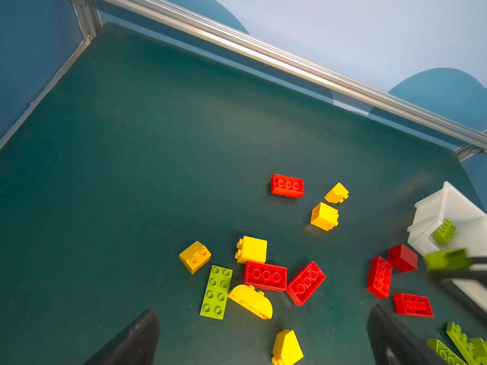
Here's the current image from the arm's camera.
Question: Pushing it toward the image centre, which direction does the lime green lego at x=444, y=352 go: left or right?
(a) left
(b) right
Answer: (a)

Question: For 'the gripper does not have the lime green lego at x=444, y=352 on its ___ side' to be inaccurate in the camera view, which word goes in the blank, left or right?
(a) right
(b) left
Answer: (a)

Question: Which of the lime green lego at x=444, y=352 or the green brick at x=220, y=274 leaves more empty space between itself and the bottom of the image?
(a) the lime green lego
(b) the green brick
Answer: (b)

